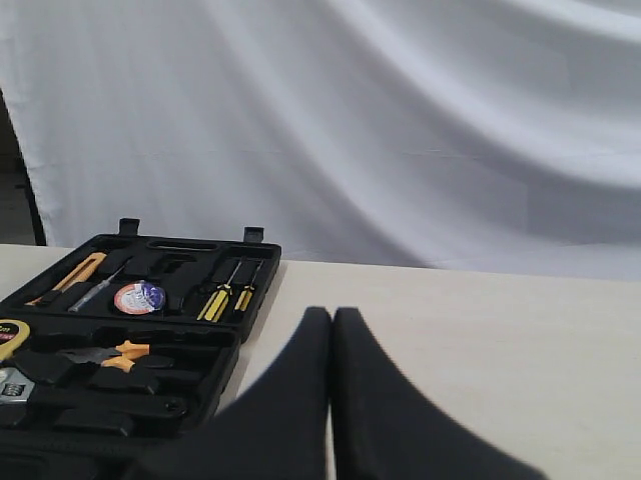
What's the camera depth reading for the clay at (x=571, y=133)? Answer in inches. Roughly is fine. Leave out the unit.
no clay visible
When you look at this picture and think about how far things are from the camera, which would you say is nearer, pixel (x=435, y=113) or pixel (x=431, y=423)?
pixel (x=431, y=423)
